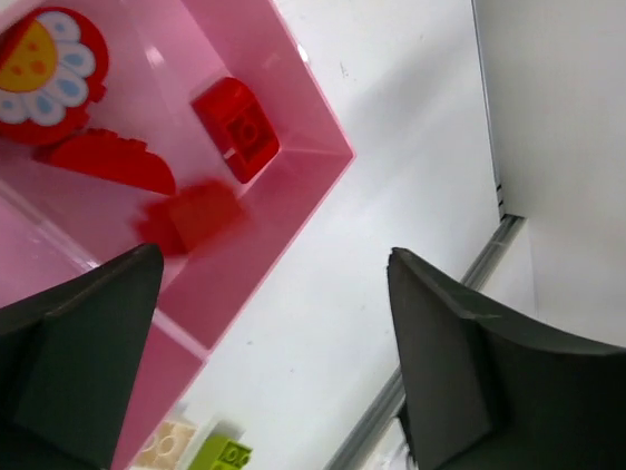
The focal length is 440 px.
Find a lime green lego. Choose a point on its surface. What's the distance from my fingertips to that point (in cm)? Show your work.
Where the fingertips would meet: at (268, 255), depth ≈ 14.9 cm
Lime green lego: at (221, 453), depth ≈ 31.1 cm
Forward = object depth - fingertip depth = 31.1 - 14.9 = 16.2 cm
Right of the fingertips ≈ -4.1 cm
Down from the fingertips ≈ 16.0 cm
Straight-line distance = √(forward² + right² + down²) = √(16.2² + (-4.1)² + 16.0²) = 23.1 cm
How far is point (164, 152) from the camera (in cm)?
26.2
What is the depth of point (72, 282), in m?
0.105
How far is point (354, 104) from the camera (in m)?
0.376
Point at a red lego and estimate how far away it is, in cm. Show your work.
Location: (227, 108)
Edge pixels: (213, 84), (263, 167)
Span in pixels = √((263 - 213)² + (167 - 84)²) = 97 px
True span ≈ 6.0 cm
Distance = focal length · true span / span in pixels = 440 · 6.0 / 97 = 27.2 cm
